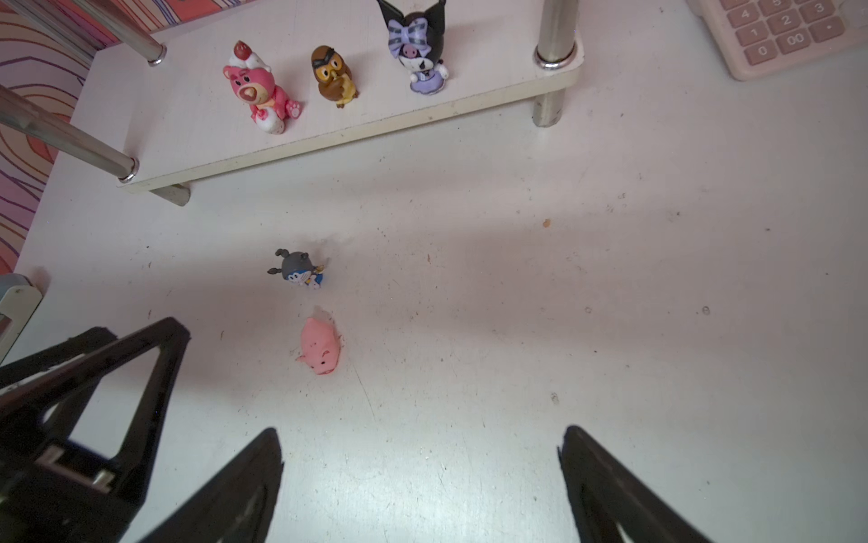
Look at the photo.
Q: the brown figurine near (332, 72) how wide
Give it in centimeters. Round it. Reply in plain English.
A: Roughly 3 centimetres.
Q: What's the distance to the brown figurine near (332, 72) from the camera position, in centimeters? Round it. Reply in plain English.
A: Estimated at 26 centimetres.
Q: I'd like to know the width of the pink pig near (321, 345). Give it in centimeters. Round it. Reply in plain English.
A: Close to 3 centimetres.
